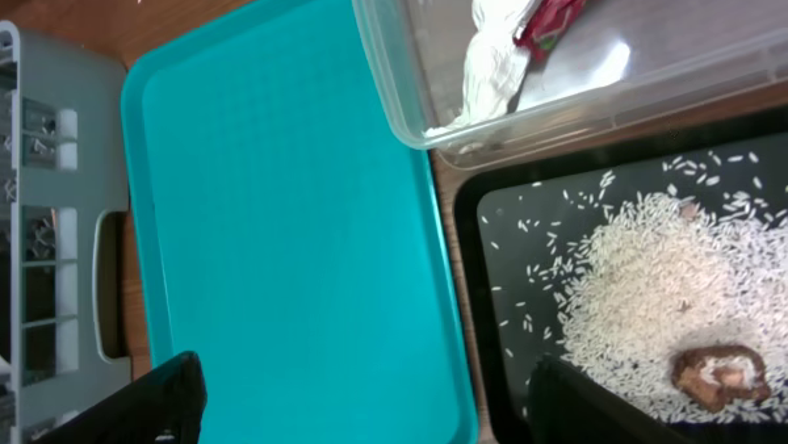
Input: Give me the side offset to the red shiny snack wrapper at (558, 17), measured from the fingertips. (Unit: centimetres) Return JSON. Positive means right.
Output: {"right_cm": 12.3}
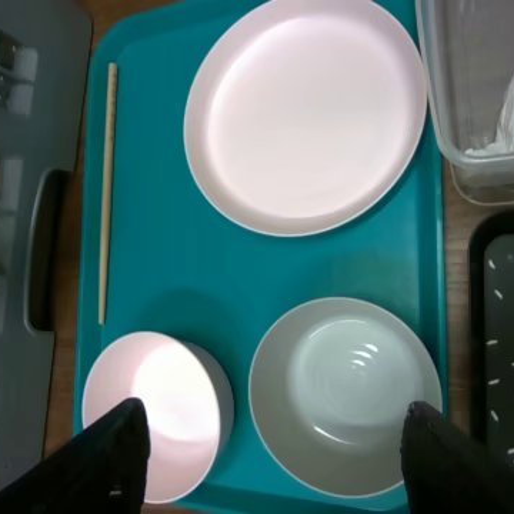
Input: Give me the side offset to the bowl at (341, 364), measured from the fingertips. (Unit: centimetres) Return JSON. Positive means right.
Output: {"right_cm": 4.7}
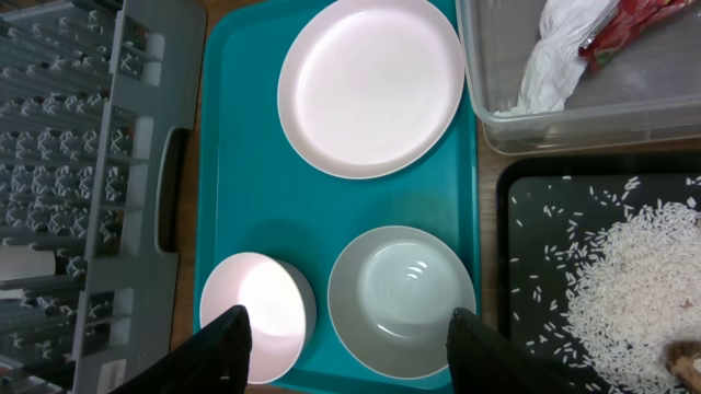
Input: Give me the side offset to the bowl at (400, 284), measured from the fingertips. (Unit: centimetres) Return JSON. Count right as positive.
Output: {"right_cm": 4.7}
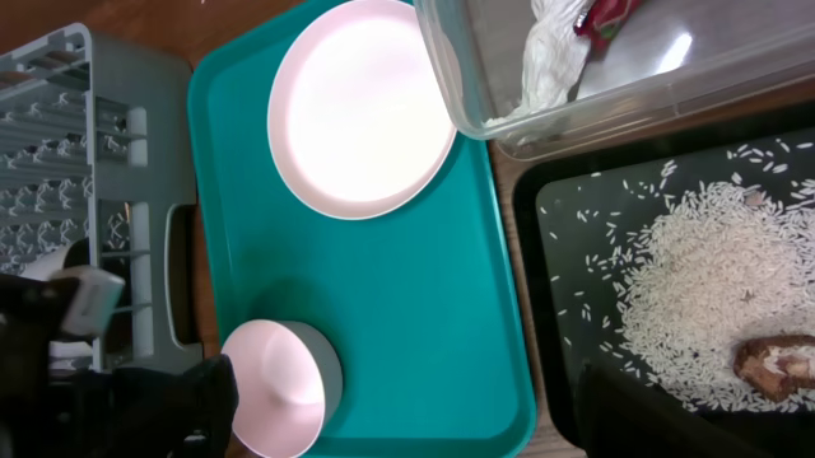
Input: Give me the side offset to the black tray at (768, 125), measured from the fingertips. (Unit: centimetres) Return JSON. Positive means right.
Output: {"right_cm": 21.9}
